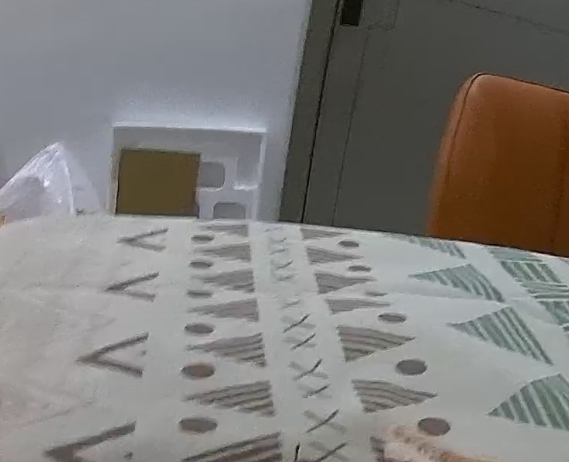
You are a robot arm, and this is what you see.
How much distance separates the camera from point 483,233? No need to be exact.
Point 483,233 sits about 69 cm away.
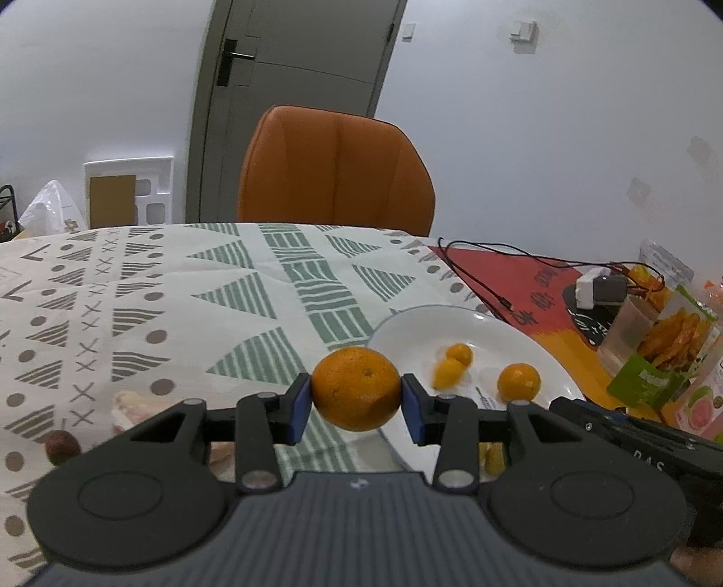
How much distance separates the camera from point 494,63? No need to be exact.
Point 494,63 sits about 81 cm away.
